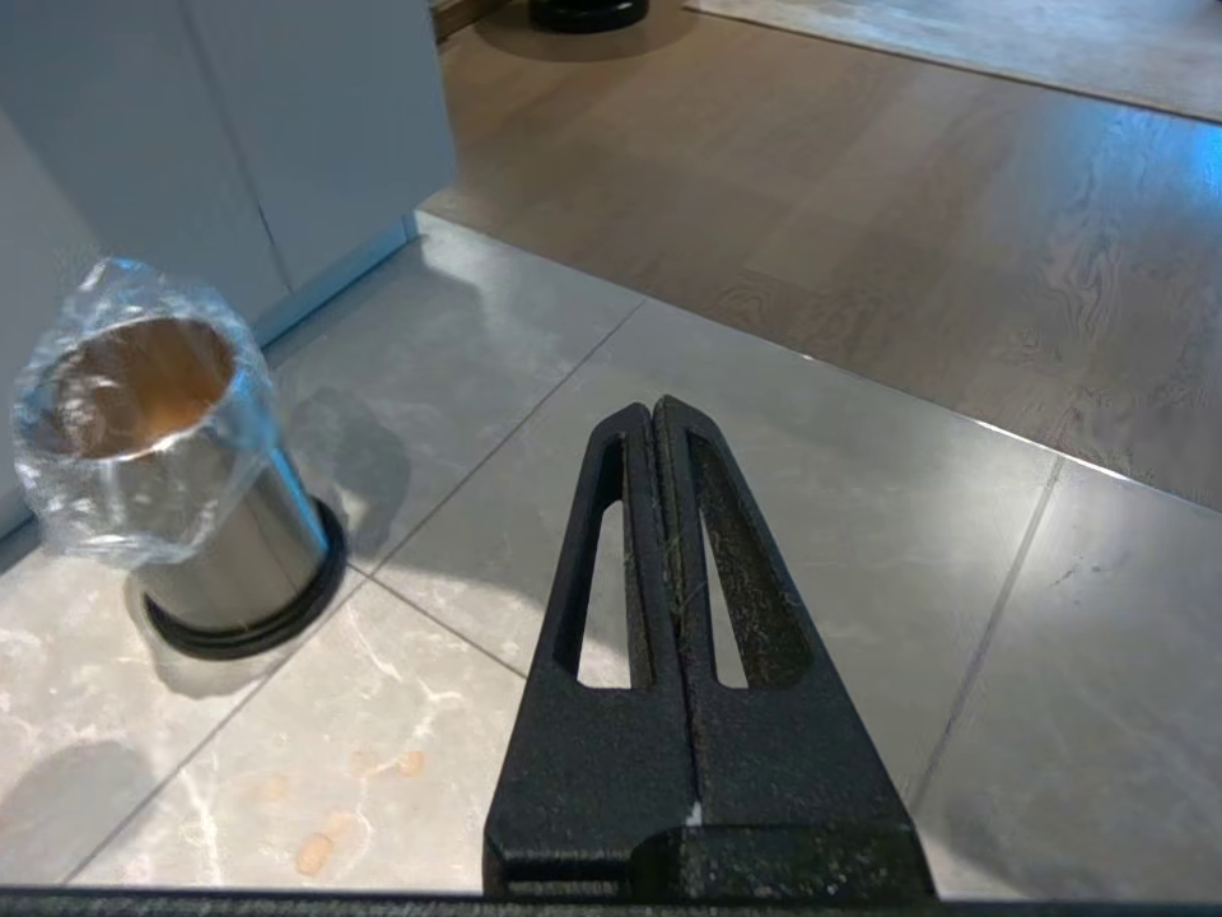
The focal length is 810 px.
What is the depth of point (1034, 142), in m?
1.480
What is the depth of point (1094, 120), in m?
1.525
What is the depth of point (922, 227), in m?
1.317
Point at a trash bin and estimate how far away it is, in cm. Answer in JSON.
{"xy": [163, 497], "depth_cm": 67.6}
